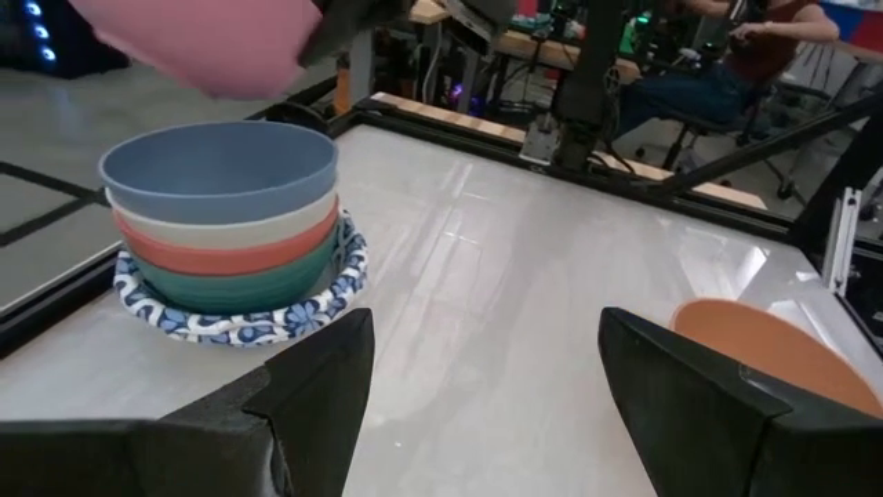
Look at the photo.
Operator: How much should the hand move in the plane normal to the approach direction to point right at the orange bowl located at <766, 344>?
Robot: 278 mm right, 157 mm down
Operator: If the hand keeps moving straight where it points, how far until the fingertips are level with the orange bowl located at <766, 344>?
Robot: 250 mm
